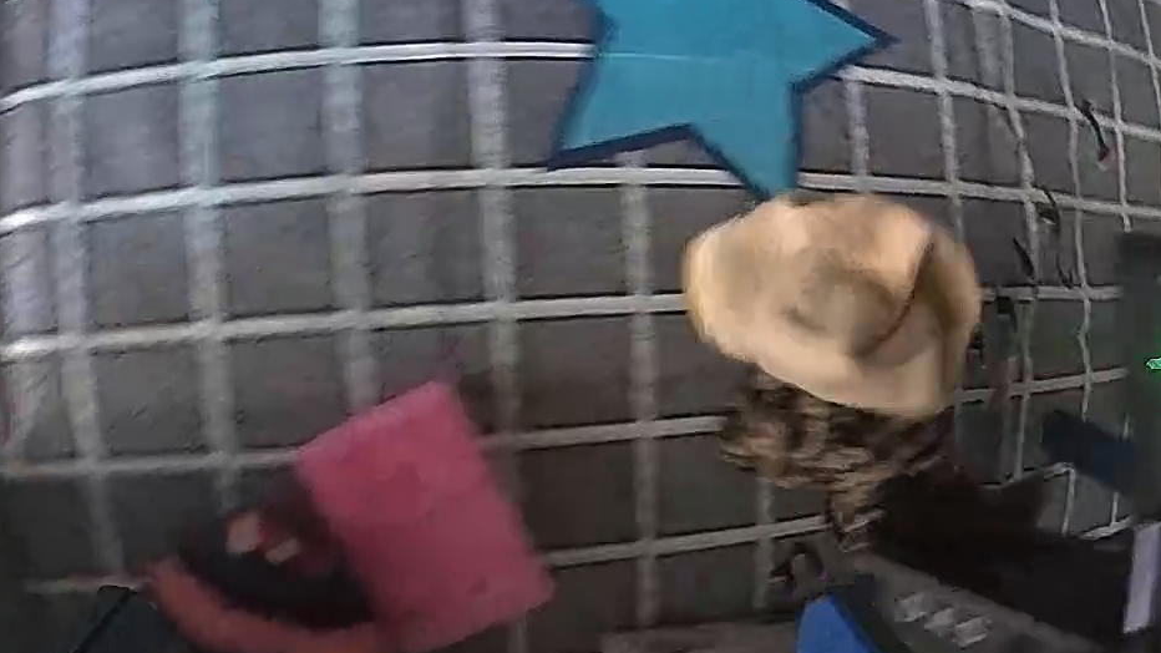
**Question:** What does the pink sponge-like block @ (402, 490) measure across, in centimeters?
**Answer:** 5 centimeters or so.

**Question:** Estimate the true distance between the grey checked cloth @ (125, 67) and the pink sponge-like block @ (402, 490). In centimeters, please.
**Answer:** About 16 centimeters apart.

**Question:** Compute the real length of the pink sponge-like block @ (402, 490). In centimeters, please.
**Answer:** Around 7 centimeters, longest side.

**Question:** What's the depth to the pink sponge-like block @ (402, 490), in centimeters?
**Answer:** Somewhere near 21 centimeters.

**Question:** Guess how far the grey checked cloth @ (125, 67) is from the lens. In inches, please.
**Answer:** Estimated at 8 inches.

